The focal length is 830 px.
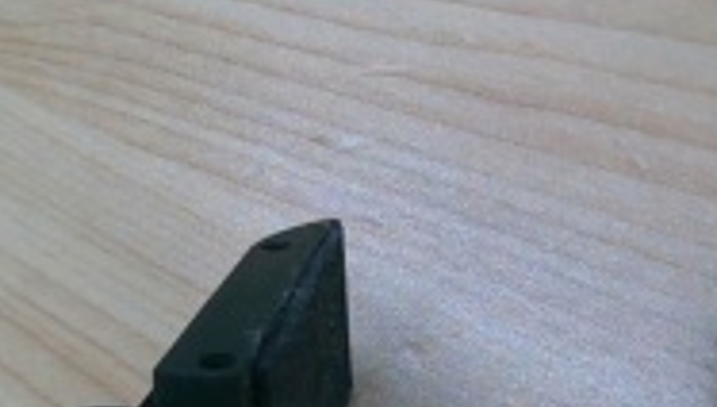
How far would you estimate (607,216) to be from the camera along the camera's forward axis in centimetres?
11.6

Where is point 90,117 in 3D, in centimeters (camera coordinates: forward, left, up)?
(13.9, 4.1, 1.3)

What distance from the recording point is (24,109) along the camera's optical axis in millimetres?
141

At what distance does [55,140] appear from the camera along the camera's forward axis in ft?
0.450

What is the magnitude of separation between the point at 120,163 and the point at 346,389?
0.053m

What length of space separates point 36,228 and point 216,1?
49 mm

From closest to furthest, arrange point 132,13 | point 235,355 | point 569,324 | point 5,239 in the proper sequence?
1. point 235,355
2. point 569,324
3. point 5,239
4. point 132,13

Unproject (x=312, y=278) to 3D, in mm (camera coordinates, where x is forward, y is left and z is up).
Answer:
(81, 4, -7)

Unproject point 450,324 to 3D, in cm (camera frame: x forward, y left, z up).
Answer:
(11.1, -1.3, -1.6)

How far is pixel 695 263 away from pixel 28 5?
11.9cm

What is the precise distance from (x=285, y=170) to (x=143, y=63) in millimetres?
34

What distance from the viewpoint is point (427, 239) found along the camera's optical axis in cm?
11.8

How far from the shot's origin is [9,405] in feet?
0.373

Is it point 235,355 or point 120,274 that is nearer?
point 235,355

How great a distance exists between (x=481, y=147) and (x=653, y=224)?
29mm

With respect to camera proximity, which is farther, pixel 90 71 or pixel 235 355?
pixel 90 71

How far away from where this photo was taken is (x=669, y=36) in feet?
0.436

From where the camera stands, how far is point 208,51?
14.3cm

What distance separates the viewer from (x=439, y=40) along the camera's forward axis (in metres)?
0.138

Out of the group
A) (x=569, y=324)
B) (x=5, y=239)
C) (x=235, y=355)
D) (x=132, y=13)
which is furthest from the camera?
(x=132, y=13)

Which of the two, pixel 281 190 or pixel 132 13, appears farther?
pixel 132 13

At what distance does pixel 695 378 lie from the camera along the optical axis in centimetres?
10.2
